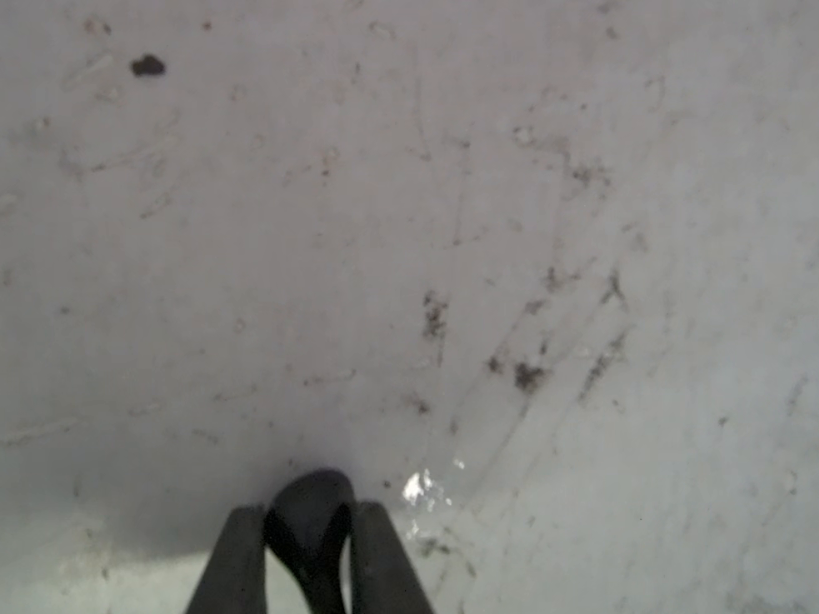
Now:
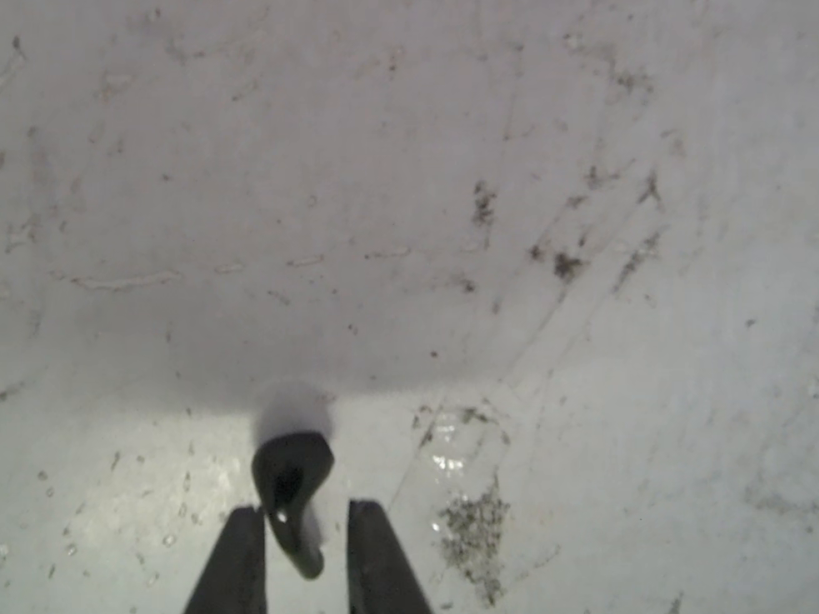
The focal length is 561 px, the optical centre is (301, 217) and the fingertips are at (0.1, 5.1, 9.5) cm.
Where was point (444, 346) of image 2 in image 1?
[397, 474]
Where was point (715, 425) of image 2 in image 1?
[692, 531]
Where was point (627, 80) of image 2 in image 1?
[583, 173]
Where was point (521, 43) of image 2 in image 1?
[468, 139]
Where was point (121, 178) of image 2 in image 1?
[9, 314]
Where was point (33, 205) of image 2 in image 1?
out of view
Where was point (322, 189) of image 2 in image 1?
[251, 311]
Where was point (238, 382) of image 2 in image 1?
[162, 536]
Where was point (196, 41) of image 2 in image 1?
[94, 152]
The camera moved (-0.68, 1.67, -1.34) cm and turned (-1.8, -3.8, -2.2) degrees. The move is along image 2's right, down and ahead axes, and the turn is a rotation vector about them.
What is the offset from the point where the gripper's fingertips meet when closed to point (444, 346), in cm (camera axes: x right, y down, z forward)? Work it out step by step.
In image 1: (397, 474)
Lens distortion: small
Without the rotation = (397, 474) rotated by (1.8, 3.8, 2.2) degrees = (425, 460)
Shift in y = 460 − 346 = 114 px
Pixels from centre = 460 − 217 = 243 px
Depth = (focal length × move down − pixels from centre × move ahead) / shift = (561 × 1.67 − 243 × (-1.34)) / 114 = (936.87 − (-325.62)) / 114 = 1262.49 / 114 = 11.1 cm
Right of the camera ≈ 2.8 cm
Down from the camera ≈ 2.4 cm
Offset = (right, down, depth) − fingertips = (2.8, 2.4, 11.1) − (0.1, 5.1, 9.5) = (2.7, -2.7, 1.6) cm
Between the fingers? no
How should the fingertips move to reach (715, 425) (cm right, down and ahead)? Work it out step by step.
In image 1: (692, 531)
Lens distortion: small
Without the rotation = (692, 531) rotated by (1.8, 3.8, 2.2) degrees = (730, 539)
Shift in y = 539 − 425 = 114 px
Pixels from centre = 539 − 217 = 322 px
Depth = (focal length × move down − pixels from centre × move ahead) / shift = (561 × 1.67 − 322 × (-1.34)) / 114 = (936.87 − (-431.48)) / 114 = 1368.35 / 114 = 12.0 cm
Right of the camera ≈ 8.9 cm
Down from the camera ≈ 4.2 cm
Offset = (right, down, depth) − fingertips = (8.9, 4.2, 12.0) − (0.1, 5.1, 9.5) = (8.8, -0.9, 2.5) cm
Between the fingers? no
